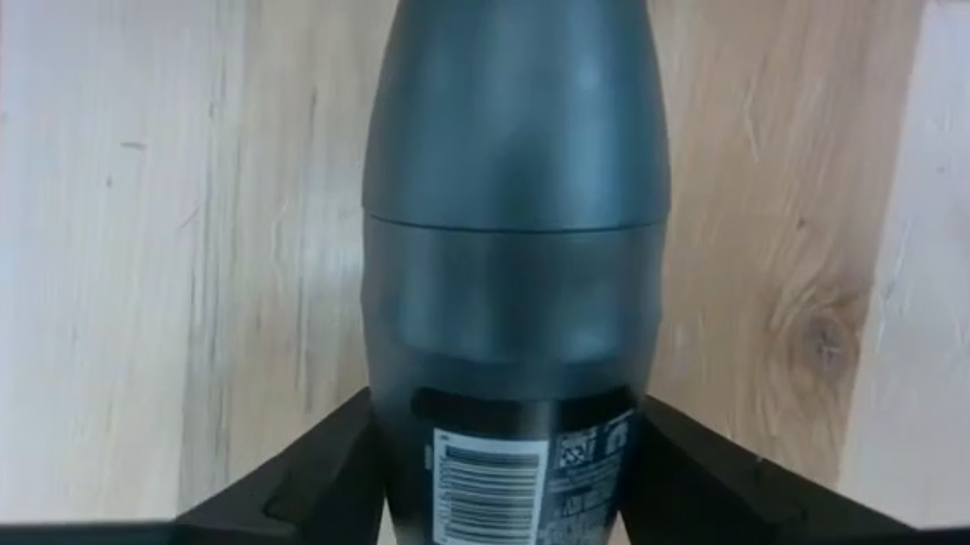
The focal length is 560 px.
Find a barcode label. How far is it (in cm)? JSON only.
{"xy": [488, 471], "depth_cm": 7.7}
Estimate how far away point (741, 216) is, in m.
0.10
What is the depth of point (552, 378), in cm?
7.3
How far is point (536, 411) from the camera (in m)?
0.07
